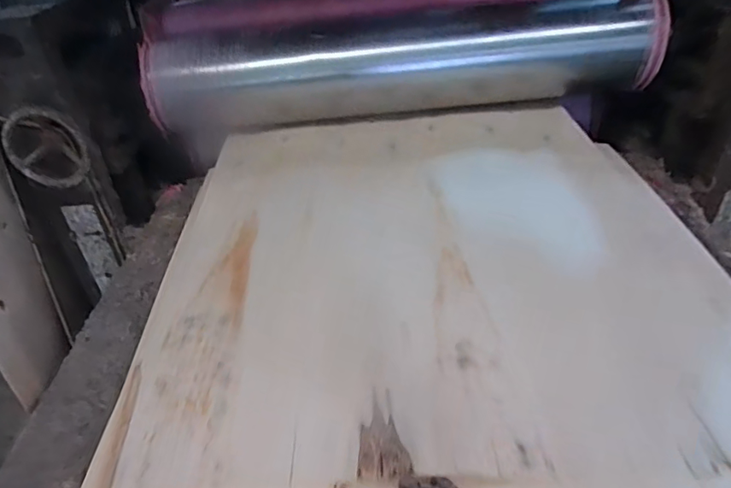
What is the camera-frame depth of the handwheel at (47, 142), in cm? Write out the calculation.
Opposite edges: (1, 146), (88, 146)
Real size across the line of sight ~ 17.5 cm
Apparent size = 88 - 1 = 87 px
Focal length ~ 520 px
Depth = focal length * real size / apparent size = 520 * 17.5 / 87 = 104.6 cm
